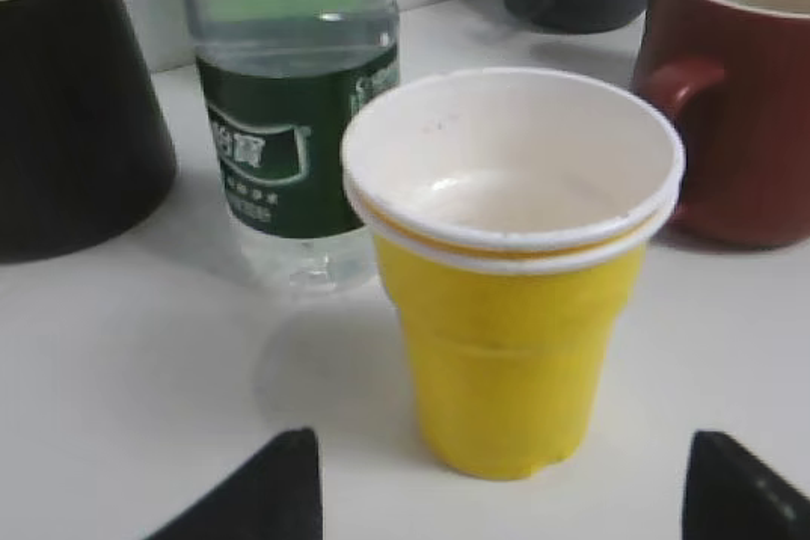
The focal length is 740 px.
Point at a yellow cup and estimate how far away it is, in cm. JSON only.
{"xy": [506, 266], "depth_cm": 12.9}
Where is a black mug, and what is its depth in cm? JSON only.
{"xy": [68, 100], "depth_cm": 23.8}
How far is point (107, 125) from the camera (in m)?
0.252
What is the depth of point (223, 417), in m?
0.200
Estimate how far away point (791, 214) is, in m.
0.250
